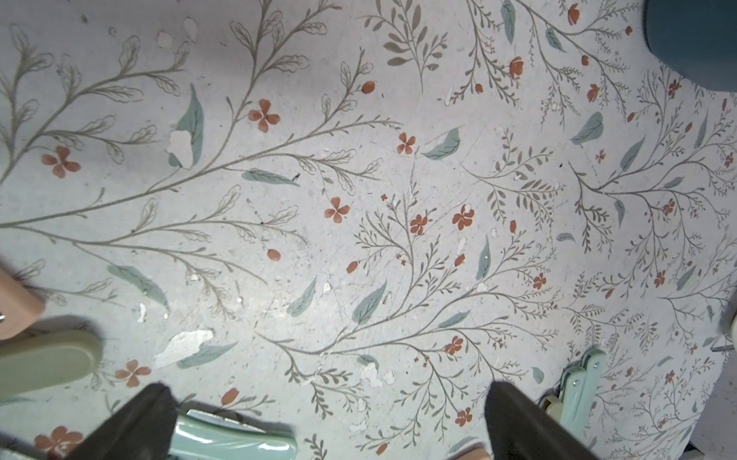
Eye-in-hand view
Which is more close to camera, the spot at <180, 420> or the spot at <646, 216>? Answer: spot at <180, 420>
Given the spot at <326, 226> and the spot at <394, 336>, return the one closer to the camera. Answer: spot at <326, 226>
Could you estimate how far the spot at <427, 208> is from the camera? Answer in millimeters. Number only. Answer: 216
Judge whether the spot at <116, 357> lies more than 300 mm away from the camera. Write 1 for yes and 0 for no. Answer: 0
What's the depth of the spot at <285, 355> in this frame? Answer in millimeters. Number only. Answer: 204
